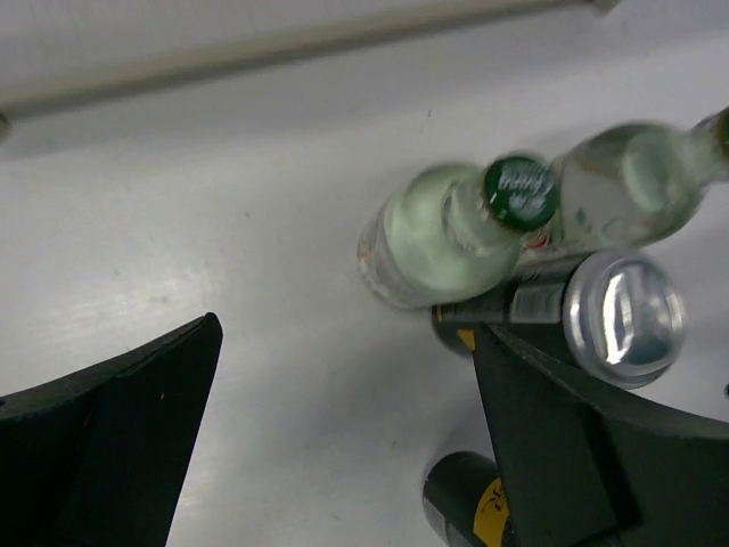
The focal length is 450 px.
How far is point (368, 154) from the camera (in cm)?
31.4
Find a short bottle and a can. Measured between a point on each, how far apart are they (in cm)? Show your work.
Short bottle: pixel (441, 242), depth ≈ 18.0 cm
Can: pixel (604, 312), depth ≈ 16.6 cm
Gap in the image plane ≈ 6.5 cm
Depth gap = 18.0 - 16.6 = 1.4 cm
Straight-line distance = √(gap in the image plane² + depth gap²) = √(6.5² + 1.4²) = 6.6 cm
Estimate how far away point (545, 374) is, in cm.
9.6
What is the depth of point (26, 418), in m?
0.066
